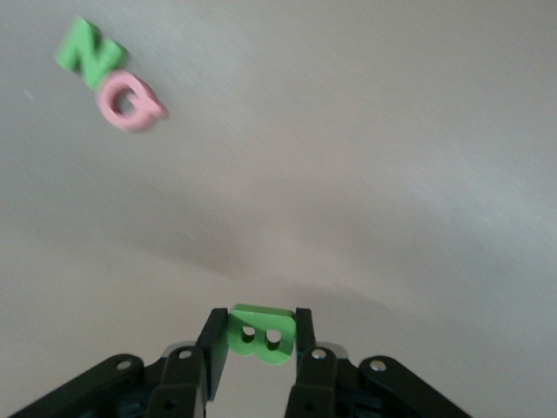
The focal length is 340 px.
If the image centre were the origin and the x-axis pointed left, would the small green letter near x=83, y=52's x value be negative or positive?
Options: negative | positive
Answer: positive
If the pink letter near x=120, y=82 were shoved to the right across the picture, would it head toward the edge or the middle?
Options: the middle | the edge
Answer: the middle
